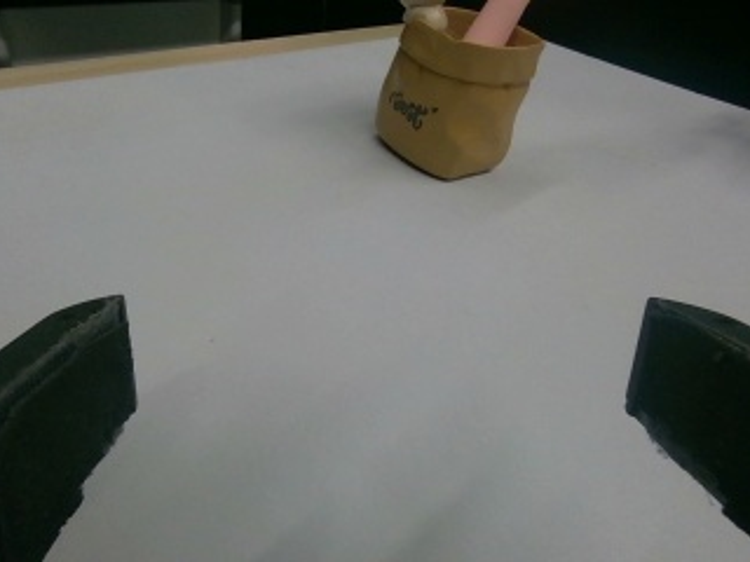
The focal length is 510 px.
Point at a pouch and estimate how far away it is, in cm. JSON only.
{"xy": [453, 90], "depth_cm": 26.8}
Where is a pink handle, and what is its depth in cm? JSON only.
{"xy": [486, 31], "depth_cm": 27.6}
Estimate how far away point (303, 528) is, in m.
0.139
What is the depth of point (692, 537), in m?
0.153
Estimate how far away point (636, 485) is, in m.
0.165
